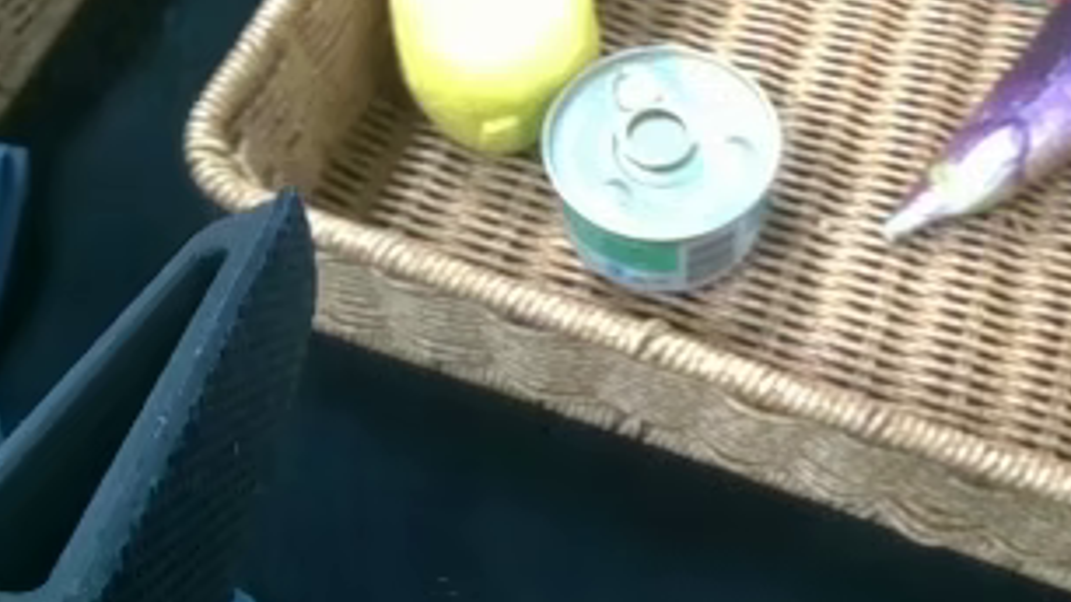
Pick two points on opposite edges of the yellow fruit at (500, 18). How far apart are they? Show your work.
Actual size ≈ 6.0 cm
Edge pixels: (395, 40), (594, 0)
Size in pixels = √((594 − 395)² + (40 − 0)²) = 203 px
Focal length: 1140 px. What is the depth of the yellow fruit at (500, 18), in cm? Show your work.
Distance = focal length × actual size / size in pixels = 1140 × 6.0 / 203 = 33.7 cm
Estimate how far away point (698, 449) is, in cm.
31.9
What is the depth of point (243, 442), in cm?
10.8
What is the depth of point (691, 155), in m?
0.321
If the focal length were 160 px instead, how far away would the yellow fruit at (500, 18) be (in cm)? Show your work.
Distance = focal length × actual size / size in pixels = 160 × 6.0 / 203 = 4.7 cm
